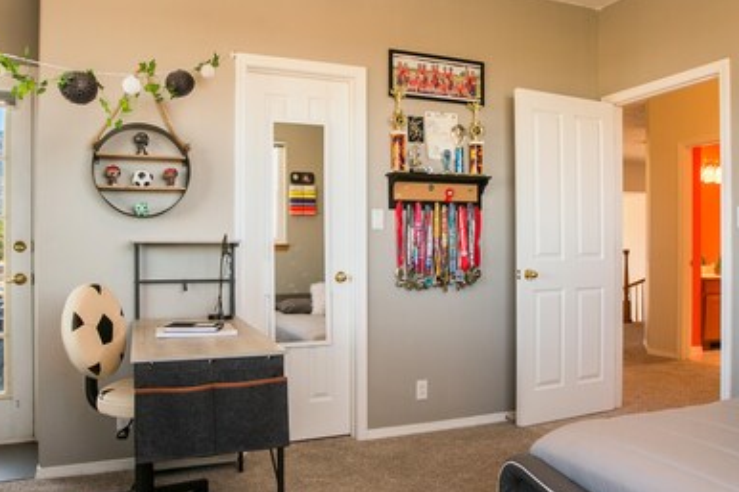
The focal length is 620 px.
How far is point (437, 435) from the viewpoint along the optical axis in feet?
12.0

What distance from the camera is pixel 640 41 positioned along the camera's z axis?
3969 millimetres

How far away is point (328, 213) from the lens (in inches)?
141

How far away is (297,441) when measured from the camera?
3506mm

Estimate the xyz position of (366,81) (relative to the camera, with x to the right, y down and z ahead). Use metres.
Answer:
(-0.02, -0.96, 3.62)

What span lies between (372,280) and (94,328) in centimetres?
159

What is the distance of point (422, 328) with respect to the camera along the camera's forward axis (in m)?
3.74

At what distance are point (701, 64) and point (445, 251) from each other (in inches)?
71.8

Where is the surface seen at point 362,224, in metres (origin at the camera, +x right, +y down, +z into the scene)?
(-0.04, -0.12, 3.58)

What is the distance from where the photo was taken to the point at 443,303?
12.4 feet

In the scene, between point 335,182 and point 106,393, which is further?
point 335,182

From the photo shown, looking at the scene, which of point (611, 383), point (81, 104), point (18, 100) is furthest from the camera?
point (611, 383)

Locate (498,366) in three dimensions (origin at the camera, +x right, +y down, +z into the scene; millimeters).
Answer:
(829, 774, 3946)

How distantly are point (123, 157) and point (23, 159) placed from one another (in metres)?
0.86

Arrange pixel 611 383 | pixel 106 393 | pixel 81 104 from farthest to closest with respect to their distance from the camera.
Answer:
pixel 611 383, pixel 81 104, pixel 106 393

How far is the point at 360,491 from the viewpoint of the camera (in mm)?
2821

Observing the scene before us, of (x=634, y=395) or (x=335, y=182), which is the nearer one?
(x=335, y=182)

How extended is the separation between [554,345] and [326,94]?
2107mm

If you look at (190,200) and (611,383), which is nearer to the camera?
(190,200)

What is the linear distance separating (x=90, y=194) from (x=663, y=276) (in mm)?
5368

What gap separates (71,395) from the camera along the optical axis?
3.04 m

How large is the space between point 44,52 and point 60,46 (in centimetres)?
8

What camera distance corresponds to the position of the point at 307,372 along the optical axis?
3.54 meters
